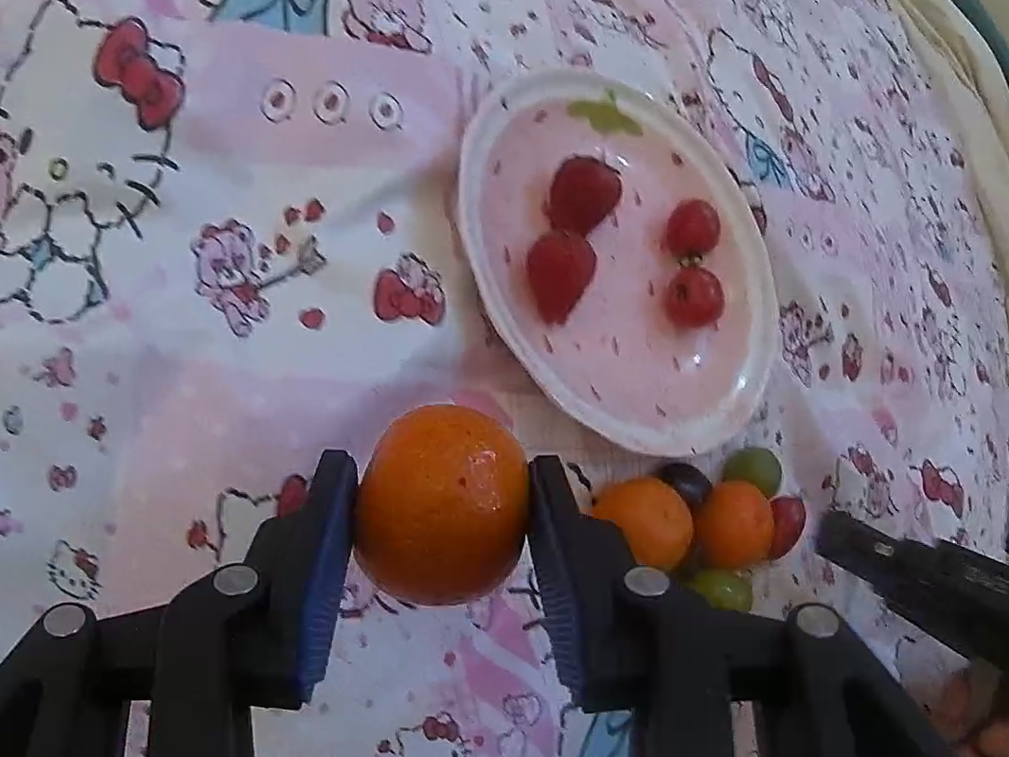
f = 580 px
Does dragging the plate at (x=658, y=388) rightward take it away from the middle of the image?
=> Yes.
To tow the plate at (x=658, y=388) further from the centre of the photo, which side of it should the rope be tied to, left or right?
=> Right.
